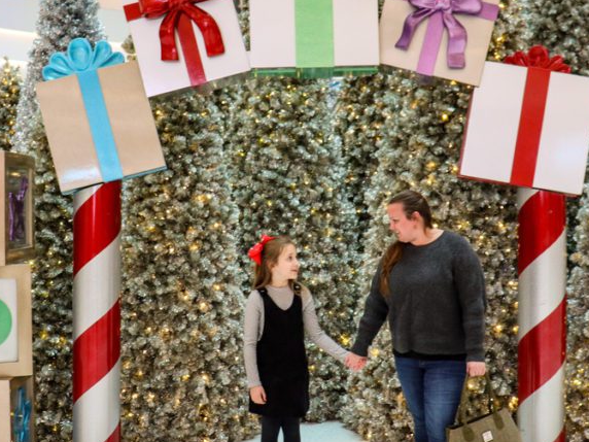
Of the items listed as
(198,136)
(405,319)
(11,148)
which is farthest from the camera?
(11,148)

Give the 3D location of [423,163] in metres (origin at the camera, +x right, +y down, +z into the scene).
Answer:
(0.71, -0.32, 4.94)

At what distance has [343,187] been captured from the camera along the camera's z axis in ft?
19.8

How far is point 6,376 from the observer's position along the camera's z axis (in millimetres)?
4417

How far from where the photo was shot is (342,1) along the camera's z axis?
4.10 m

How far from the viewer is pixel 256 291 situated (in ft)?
13.2

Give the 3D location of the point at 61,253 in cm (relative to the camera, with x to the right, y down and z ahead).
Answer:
(-135, 19, 520)

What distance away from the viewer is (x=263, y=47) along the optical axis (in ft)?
13.5

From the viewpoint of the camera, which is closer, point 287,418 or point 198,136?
point 287,418

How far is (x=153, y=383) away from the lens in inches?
195

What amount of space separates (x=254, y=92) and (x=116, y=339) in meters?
1.93

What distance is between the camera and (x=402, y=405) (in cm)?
505

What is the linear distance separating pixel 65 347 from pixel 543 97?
2948 millimetres

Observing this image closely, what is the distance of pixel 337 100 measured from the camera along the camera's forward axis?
6322 millimetres

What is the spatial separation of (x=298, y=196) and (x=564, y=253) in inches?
69.8

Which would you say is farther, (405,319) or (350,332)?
(350,332)

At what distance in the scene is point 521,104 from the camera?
4347 mm

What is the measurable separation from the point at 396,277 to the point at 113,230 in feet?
4.75

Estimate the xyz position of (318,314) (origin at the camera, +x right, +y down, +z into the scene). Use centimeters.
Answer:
(15, 59, 573)

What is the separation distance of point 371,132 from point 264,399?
2.67 meters

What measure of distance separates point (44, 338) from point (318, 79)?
230cm

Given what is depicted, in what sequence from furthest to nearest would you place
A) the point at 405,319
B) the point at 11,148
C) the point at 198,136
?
the point at 11,148
the point at 198,136
the point at 405,319

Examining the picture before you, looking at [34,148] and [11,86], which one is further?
[11,86]
